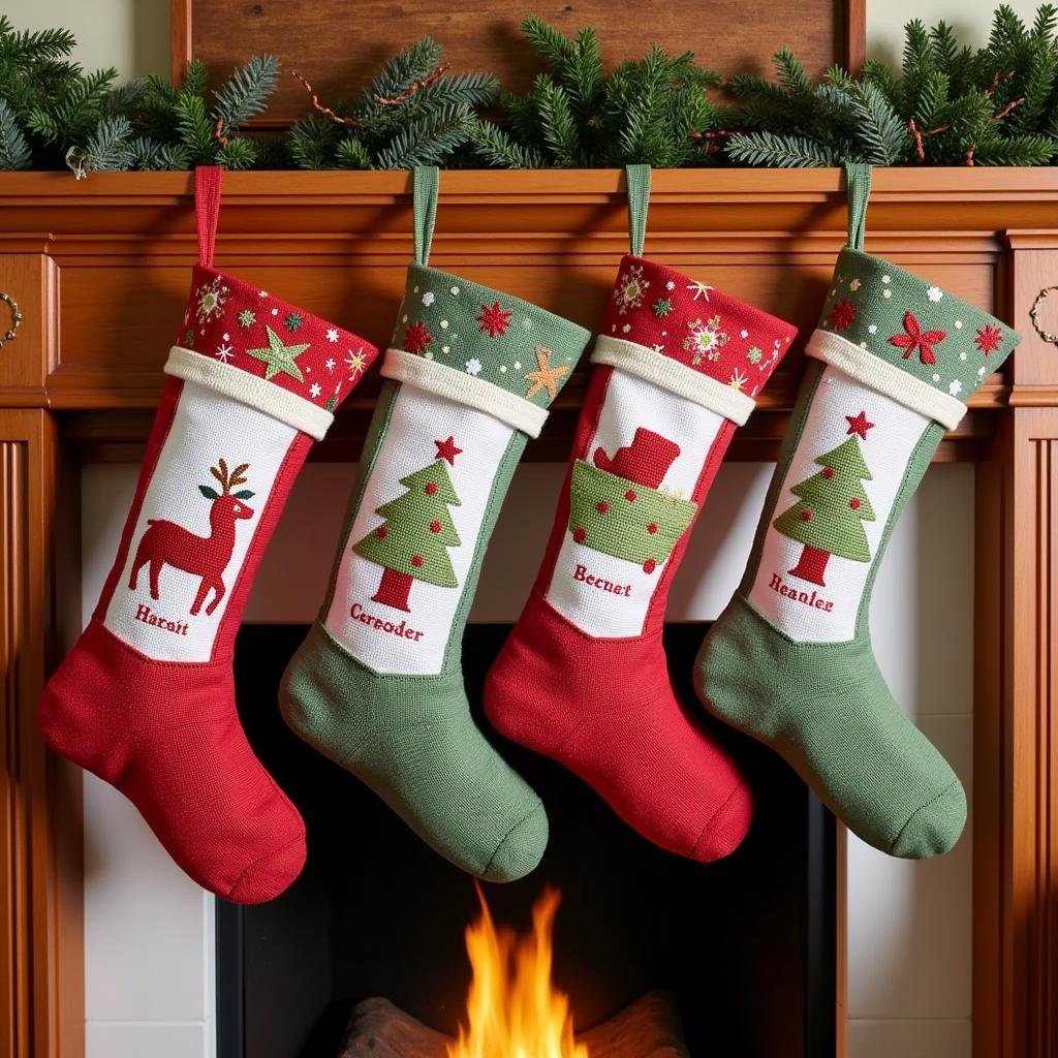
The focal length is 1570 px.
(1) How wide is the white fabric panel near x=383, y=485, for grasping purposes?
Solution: Looks like 8.2 centimetres.
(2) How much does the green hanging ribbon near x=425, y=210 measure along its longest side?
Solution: 6.6 centimetres, roughly.
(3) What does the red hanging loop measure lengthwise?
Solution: Maybe 6.8 centimetres.
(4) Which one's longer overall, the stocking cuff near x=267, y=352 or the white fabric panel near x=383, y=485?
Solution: The white fabric panel, I'd say.
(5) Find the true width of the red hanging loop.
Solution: It's about 1.6 centimetres across.
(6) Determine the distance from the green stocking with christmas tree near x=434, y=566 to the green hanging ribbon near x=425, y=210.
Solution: I'd say 24.1 centimetres.
